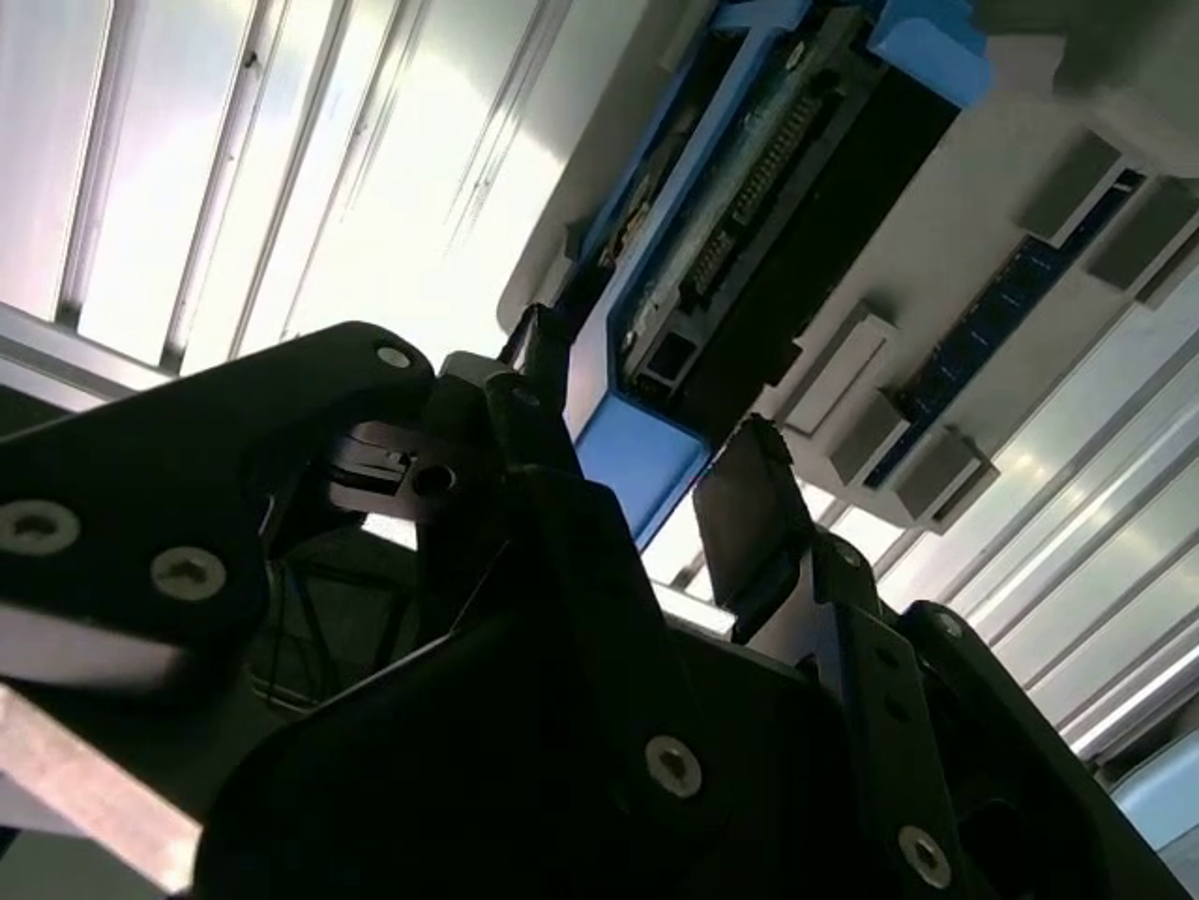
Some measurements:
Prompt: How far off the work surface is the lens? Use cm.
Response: 27.5 cm

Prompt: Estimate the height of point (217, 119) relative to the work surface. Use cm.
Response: 0.0 cm

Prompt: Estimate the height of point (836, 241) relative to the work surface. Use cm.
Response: 15.6 cm

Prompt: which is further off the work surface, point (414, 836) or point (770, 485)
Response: Point (414, 836)

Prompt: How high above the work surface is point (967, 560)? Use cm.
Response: 0.0 cm

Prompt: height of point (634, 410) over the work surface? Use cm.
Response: 15.6 cm

